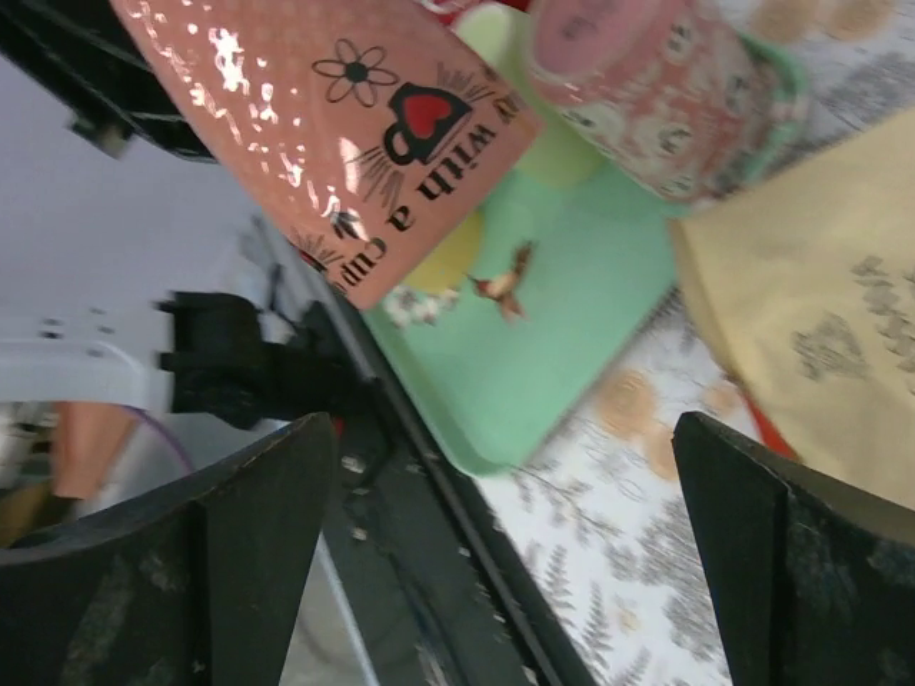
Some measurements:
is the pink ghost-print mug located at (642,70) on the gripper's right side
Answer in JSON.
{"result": true}
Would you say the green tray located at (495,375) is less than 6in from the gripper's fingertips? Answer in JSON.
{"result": false}
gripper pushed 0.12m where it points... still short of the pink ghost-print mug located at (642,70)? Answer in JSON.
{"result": true}
